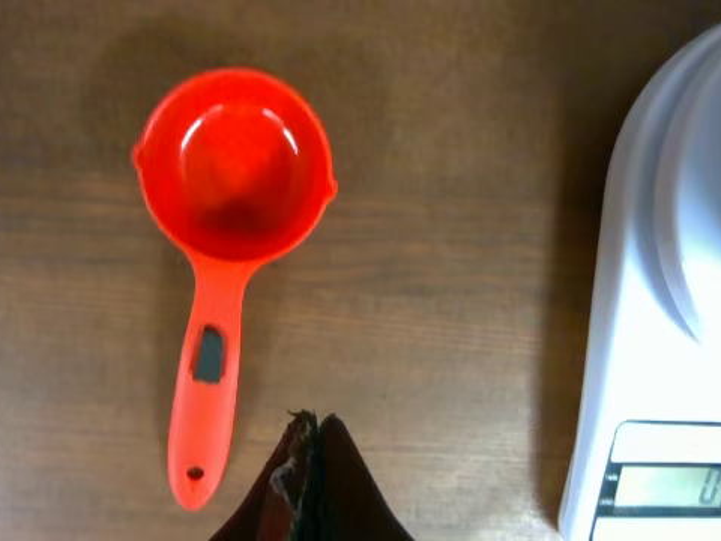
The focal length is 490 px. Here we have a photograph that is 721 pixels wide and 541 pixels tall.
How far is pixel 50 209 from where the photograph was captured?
0.162m

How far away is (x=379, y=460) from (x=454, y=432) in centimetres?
3.2

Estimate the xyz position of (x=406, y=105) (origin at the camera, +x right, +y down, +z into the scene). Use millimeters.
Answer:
(17, -63, 188)

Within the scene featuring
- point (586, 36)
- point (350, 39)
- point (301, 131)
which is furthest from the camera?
point (586, 36)

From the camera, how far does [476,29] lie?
0.631 ft

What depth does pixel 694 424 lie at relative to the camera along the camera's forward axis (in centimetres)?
19.7

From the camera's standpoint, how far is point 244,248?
16.0cm

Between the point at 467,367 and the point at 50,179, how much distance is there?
0.170 m

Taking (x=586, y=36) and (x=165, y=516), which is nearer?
(x=165, y=516)

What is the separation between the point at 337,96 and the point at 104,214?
0.094m

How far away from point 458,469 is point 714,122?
0.154m

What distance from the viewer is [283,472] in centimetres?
6.8

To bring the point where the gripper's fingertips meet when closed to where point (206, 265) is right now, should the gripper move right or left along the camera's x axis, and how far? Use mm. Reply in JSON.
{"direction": "left", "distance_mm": 41}

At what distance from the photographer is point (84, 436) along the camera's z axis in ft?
0.551

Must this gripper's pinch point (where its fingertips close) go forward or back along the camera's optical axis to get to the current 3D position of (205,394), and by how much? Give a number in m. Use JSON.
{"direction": "forward", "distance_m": 0.066}

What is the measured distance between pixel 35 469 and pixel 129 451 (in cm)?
3.3

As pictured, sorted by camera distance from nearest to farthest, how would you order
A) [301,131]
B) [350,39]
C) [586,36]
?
[301,131] → [350,39] → [586,36]

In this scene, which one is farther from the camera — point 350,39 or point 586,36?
point 586,36

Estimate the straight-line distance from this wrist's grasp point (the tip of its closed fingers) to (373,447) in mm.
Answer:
104

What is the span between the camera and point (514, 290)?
0.201 metres

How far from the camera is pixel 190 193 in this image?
164 millimetres

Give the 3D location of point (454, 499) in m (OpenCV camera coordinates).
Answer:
(0.038, 0.093, 0.200)

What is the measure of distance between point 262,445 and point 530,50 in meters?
0.186

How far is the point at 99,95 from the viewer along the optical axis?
164 mm

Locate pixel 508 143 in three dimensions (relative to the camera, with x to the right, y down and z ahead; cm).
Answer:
(5.8, -5.0, 19.7)

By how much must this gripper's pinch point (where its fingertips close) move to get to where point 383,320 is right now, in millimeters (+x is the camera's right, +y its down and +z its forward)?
(16, -14, 95)

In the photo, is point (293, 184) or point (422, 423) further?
point (422, 423)
